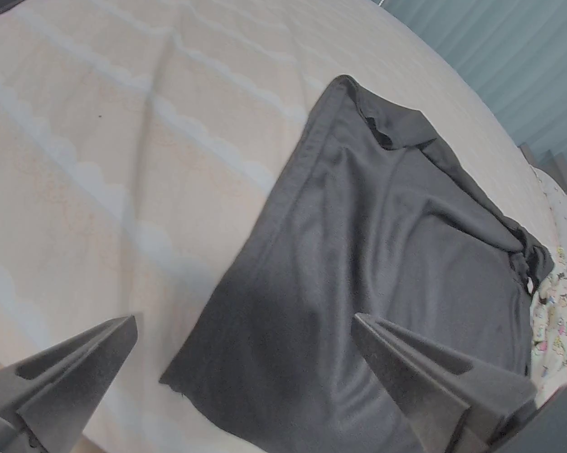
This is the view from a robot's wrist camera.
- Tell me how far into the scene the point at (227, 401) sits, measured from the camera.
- 9.9cm.
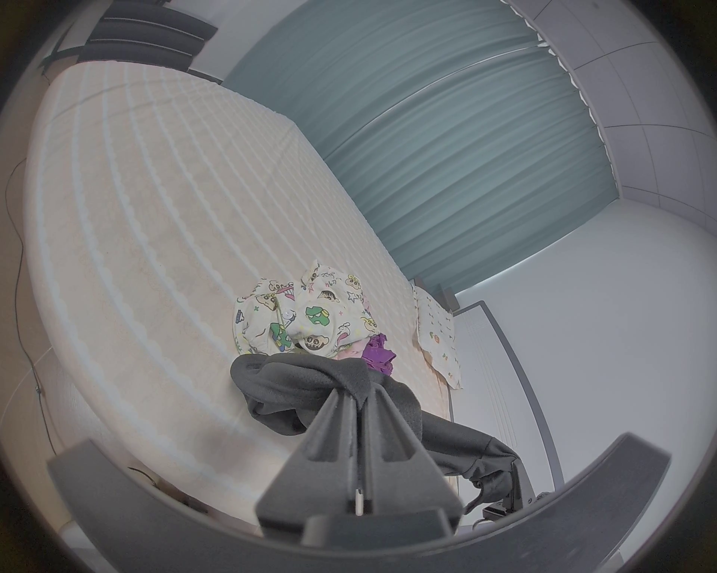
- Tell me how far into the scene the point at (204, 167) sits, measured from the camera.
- 33.4cm.
